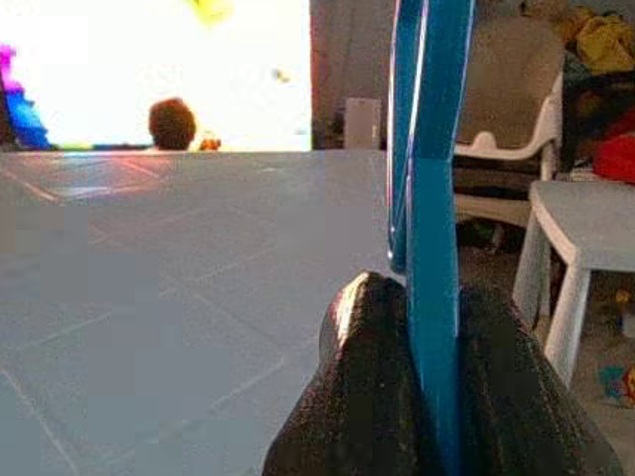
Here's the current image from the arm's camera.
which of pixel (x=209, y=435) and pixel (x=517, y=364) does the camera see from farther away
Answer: pixel (x=209, y=435)
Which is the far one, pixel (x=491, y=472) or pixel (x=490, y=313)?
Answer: pixel (x=490, y=313)
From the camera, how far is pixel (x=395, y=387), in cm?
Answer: 6.6
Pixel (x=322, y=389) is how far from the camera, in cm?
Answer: 6.8
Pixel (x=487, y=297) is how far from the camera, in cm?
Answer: 8.3
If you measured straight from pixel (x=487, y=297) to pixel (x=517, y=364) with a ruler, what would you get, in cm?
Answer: 1.6
